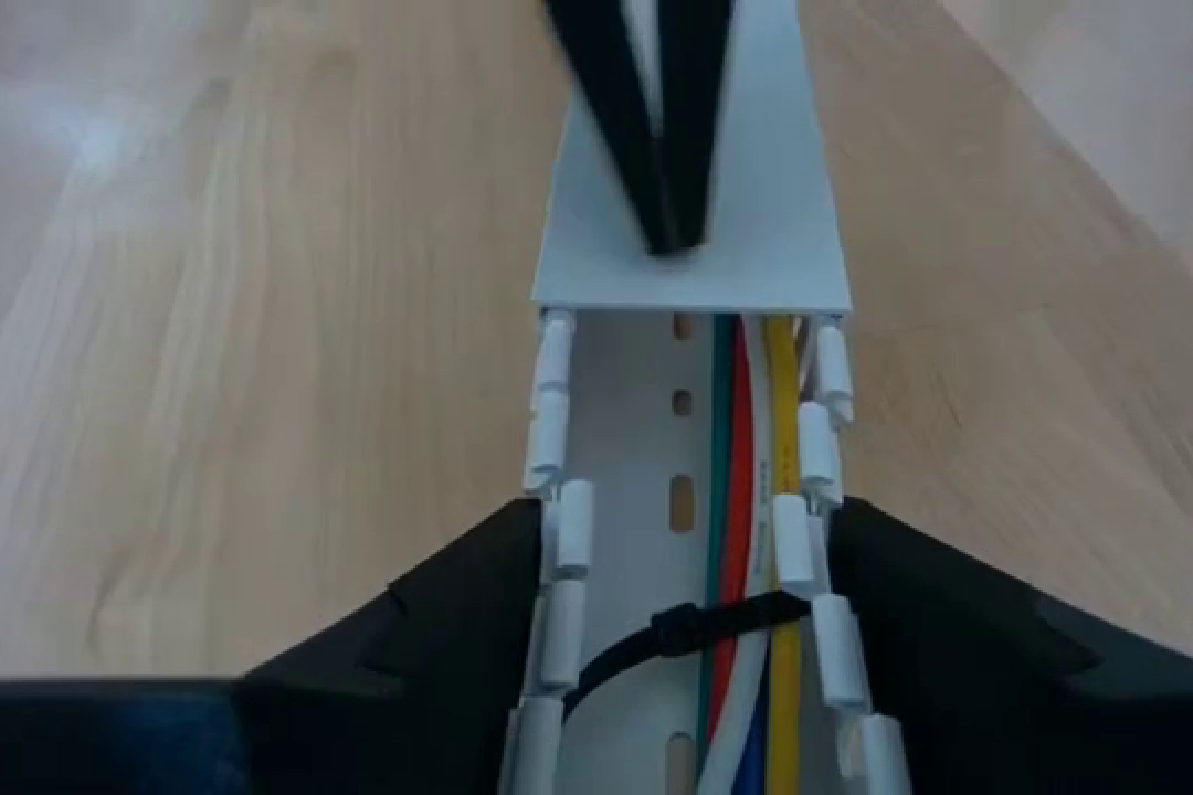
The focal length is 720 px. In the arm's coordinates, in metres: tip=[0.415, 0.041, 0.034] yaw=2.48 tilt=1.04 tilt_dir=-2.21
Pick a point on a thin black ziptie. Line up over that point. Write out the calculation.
Thin black ziptie: pixel (688, 630)
Going straight down, the gripper lands at: (692, 590)
Error right in the picture ≈ -0.001 m
Error up in the picture ≈ -0.010 m
Picture right, in the arm's axes = (cos(yaw), sin(yaw)) = (cos(2.48), sin(2.48)) = (-0.789, 0.614)
Picture up, in the arm's axes = (-sin(yaw), cos(yaw)) = (-0.614, -0.789)
Move = error right · picture right + error up · picture up = -0.001 · (-0.789, 0.614) + (-0.010) · (-0.614, -0.789) = (0.007, 0.007) m
New position = tip + move = (0.415, 0.041) + (0.007, 0.007) = (0.422, 0.048) m
Length of the move = √(0.007² + 0.007²) = 0.010 m
Lined up to begin with (within 0.02 m)? 0.010 < 0.02, so yes
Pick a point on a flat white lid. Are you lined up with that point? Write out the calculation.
Flat white lid: pixel (772, 210)
Going straight down, the gripper lands at: (692, 590)
Error right in the picture ≈ 0.016 m
Error up in the picture ≈ 0.052 m
Picture right, in the arm's axes = (cos(yaw), sin(yaw)) = (cos(2.48), sin(2.48)) = (-0.789, 0.614)
Picture up, in the arm's axes = (-sin(yaw), cos(yaw)) = (-0.614, -0.789)
Move = error right · picture right + error up · picture up = 0.016 · (-0.789, 0.614) + 0.052 · (-0.614, -0.789) = (-0.045, -0.031) m
New position = tip + move = (0.415, 0.041) + (-0.045, -0.031) = (0.370, 0.010) m
Length of the move = √((-0.045)² + (-0.031)²) = 0.055 m
Lined up (within 0.02 m)? 0.055 ≥ 0.02, so no
